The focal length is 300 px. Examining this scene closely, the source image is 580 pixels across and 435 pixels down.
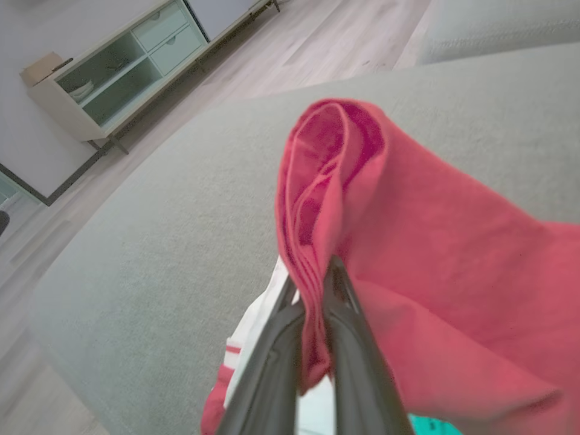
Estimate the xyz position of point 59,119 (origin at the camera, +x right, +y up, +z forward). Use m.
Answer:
(-1.431, 0.608, 1.970)

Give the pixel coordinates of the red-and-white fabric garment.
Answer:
(458,254)

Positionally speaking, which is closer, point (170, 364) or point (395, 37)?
point (170, 364)

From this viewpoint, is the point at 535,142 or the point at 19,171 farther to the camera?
the point at 19,171

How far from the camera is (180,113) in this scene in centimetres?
209.9

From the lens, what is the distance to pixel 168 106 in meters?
2.327

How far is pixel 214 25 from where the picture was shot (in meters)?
2.235

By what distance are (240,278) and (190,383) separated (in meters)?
0.086

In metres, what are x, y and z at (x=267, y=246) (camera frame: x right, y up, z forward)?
(-0.019, -0.025, 0.255)

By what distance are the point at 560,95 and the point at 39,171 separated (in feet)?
8.203

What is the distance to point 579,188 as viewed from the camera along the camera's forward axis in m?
0.159

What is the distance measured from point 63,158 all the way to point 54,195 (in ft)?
0.810

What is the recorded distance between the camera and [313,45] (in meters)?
1.838

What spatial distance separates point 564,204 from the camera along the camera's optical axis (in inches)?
6.18

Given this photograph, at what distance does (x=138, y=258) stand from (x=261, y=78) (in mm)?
1729

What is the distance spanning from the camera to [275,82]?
5.551 ft

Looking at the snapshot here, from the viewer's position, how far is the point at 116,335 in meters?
0.293

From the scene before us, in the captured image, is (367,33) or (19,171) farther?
(19,171)
